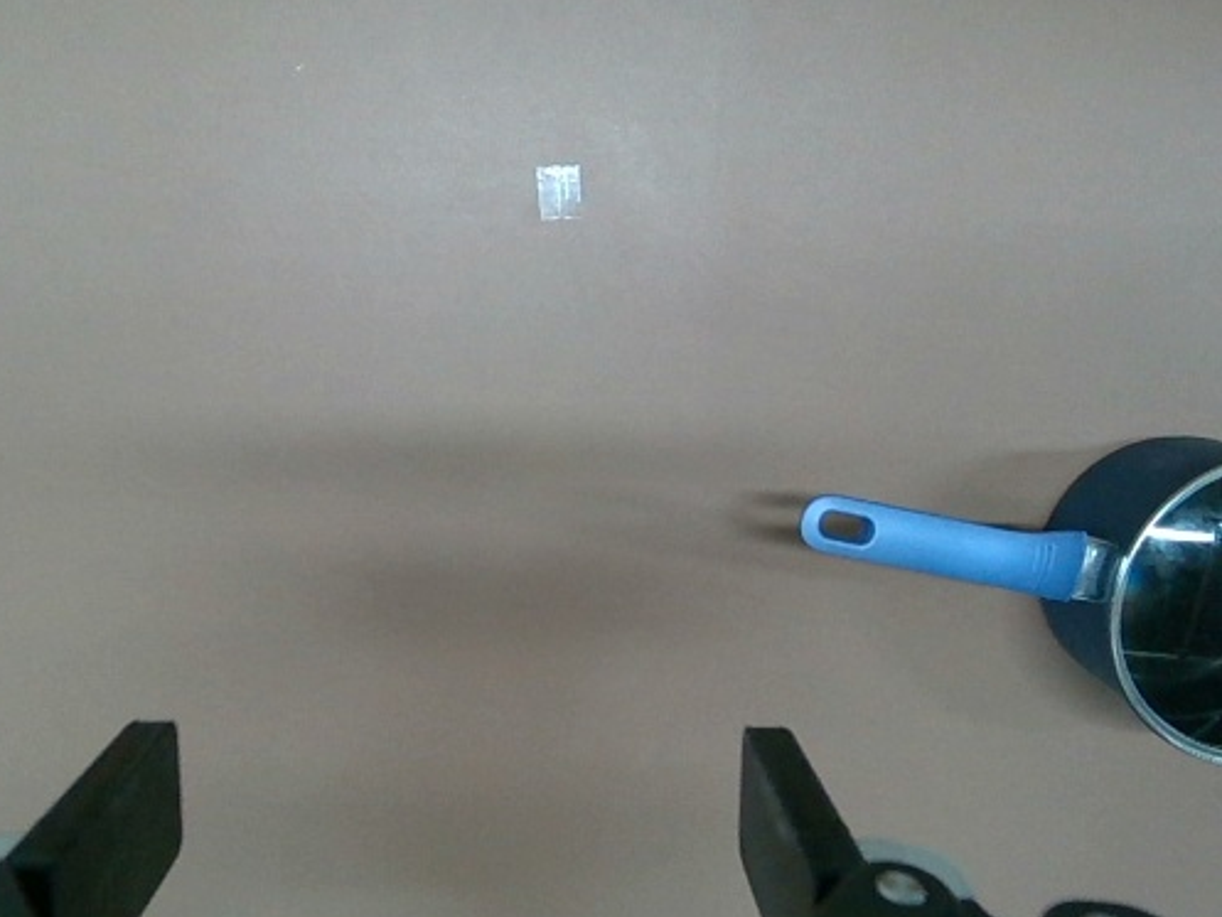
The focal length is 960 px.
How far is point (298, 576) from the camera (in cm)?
57.0
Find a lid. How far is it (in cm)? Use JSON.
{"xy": [1208, 581], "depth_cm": 50.0}
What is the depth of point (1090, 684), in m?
0.575
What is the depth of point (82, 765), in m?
0.586
